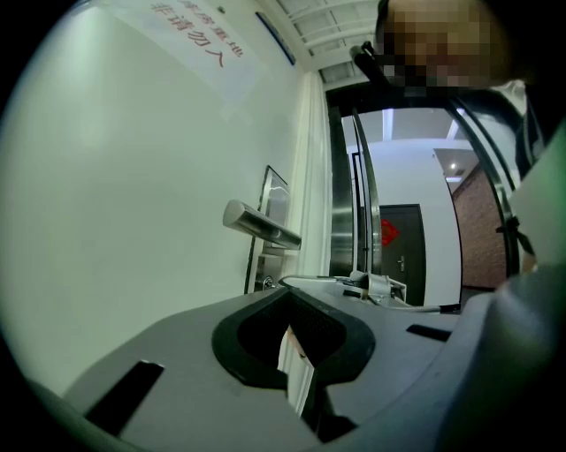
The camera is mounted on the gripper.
Depth reading at the point at <196, 271>? Give it in millimetres. Format: JSON
Answer:
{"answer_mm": 121}
For the log: distance between the silver lever handle at <261, 224> and the point at <382, 126>? Give it in millimetres. Format: JSON
Answer:
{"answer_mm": 4265}
What distance separates the point at <398, 274> from the point at <294, 105>? Give it in millimetres. Format: JSON
Answer:
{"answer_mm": 3934}
